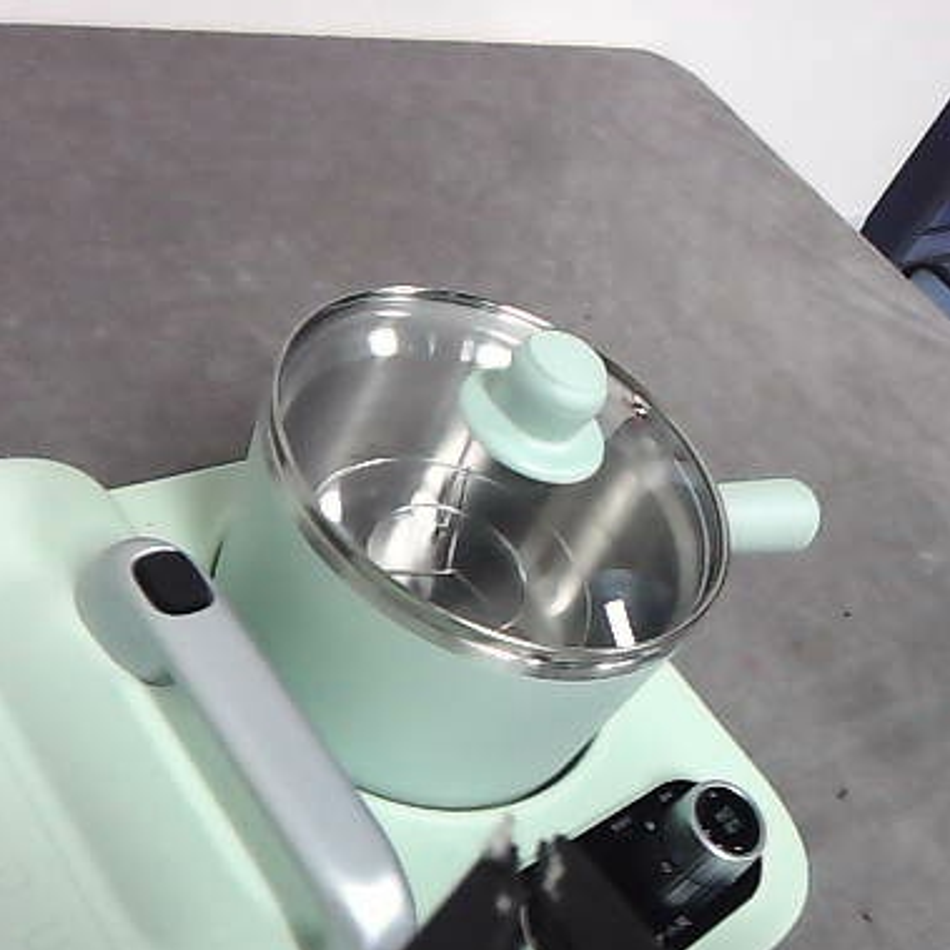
From the look of it, the knob at (715,828) is 39.8 centimetres from the camera.
In this image, the knob at (715,828) sits on the gripper's right.
